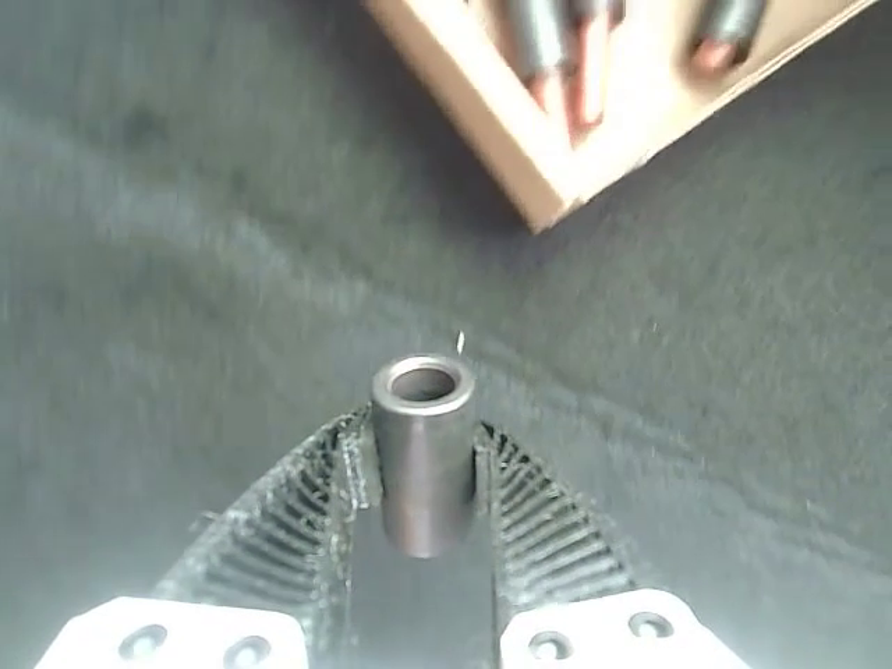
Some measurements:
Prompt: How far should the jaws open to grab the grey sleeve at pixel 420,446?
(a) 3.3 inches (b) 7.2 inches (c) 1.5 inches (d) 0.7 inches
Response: d

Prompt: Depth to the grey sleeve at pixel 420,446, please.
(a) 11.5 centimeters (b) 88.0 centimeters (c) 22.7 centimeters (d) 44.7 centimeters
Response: a

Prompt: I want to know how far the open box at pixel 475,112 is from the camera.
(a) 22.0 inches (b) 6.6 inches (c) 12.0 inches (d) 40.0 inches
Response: b

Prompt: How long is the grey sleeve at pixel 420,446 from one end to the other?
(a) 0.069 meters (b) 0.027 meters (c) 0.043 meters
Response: c

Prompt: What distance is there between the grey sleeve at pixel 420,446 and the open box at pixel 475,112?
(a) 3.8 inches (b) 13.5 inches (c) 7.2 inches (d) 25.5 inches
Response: a

